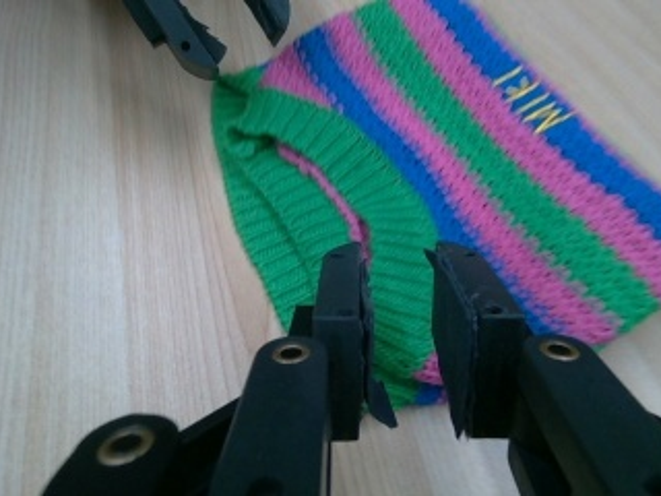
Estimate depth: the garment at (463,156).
17.8 cm or so.
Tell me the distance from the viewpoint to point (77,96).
Roughly 20.6 cm from the viewpoint.
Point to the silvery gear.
I can't tell, because I don't see any silvery gear.
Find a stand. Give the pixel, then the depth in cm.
I can't find the stand in this picture.
